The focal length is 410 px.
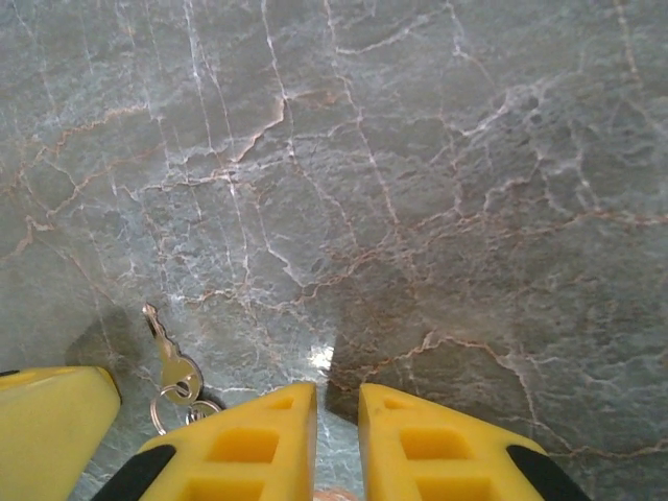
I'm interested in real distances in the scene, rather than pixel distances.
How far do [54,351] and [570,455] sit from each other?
160 mm

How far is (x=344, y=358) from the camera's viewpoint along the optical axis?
93 mm

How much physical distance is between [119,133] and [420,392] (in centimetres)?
10.2

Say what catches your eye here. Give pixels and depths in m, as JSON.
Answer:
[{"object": "key", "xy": [168, 359], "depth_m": 0.118}]

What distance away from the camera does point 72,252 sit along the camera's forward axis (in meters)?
0.129

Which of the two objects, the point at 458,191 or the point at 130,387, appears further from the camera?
the point at 130,387

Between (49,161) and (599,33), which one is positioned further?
(49,161)

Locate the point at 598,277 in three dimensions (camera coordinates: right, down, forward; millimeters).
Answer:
(44, 5, 69)

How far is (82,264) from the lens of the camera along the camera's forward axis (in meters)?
0.128

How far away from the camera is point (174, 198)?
0.106 metres

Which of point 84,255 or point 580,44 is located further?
point 84,255

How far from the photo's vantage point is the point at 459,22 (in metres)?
0.071

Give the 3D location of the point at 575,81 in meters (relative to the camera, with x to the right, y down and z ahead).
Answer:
(0.038, -0.027, 0.065)

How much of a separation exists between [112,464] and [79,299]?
0.060 m

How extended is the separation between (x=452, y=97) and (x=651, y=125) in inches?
1.22

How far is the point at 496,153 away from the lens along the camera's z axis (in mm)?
72

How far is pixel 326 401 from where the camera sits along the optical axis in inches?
3.84

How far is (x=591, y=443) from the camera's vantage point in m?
0.074
